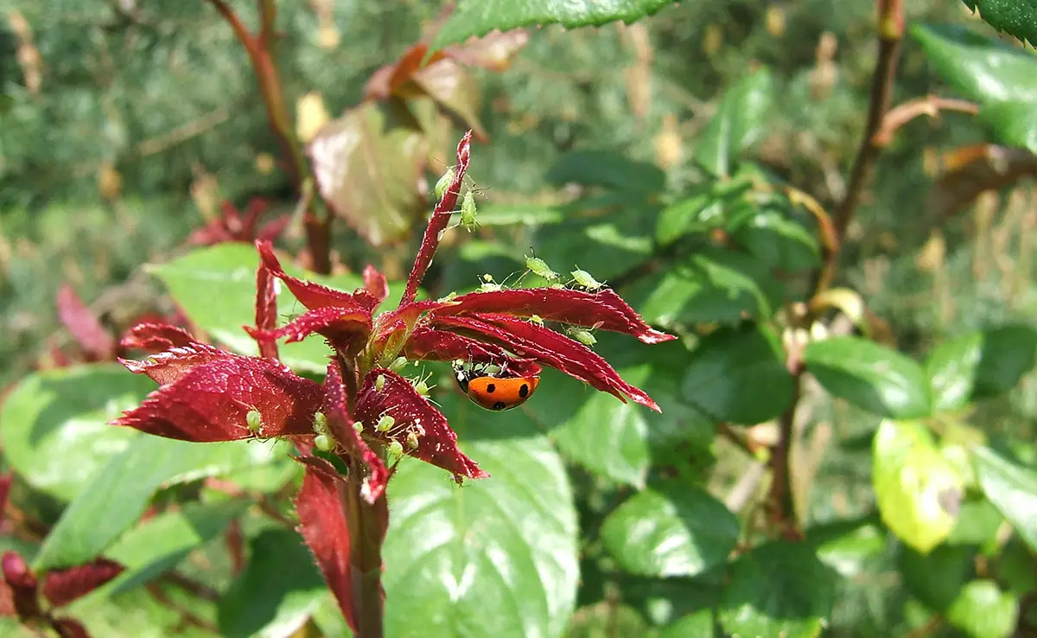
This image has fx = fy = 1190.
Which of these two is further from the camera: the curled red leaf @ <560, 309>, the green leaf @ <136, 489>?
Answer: Of the two, the curled red leaf @ <560, 309> and the green leaf @ <136, 489>, the farther is the green leaf.
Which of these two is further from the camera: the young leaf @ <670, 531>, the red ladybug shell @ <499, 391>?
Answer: Of the two, the young leaf @ <670, 531> and the red ladybug shell @ <499, 391>, the farther is the young leaf.
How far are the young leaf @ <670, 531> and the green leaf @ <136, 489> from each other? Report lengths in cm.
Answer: The direct distance between the young leaf @ <670, 531> and the green leaf @ <136, 489> works out to 6.1 cm.
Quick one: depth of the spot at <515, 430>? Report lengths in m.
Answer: Looking through the camera, the spot at <515, 430> is about 0.142 m away.
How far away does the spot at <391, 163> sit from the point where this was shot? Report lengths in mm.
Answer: From the lens, the spot at <391, 163> is about 157 mm away.
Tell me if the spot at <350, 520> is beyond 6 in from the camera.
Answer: No
